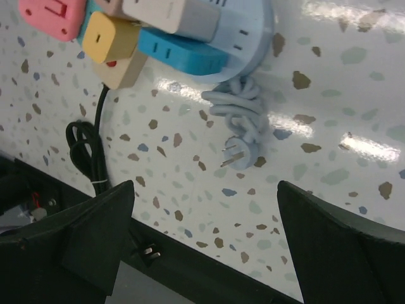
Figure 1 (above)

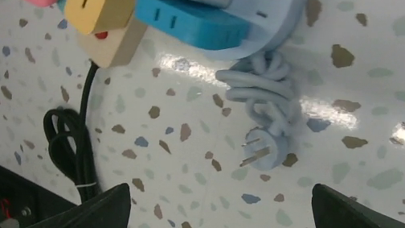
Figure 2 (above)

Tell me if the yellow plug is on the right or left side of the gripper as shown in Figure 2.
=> left
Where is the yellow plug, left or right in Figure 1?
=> left
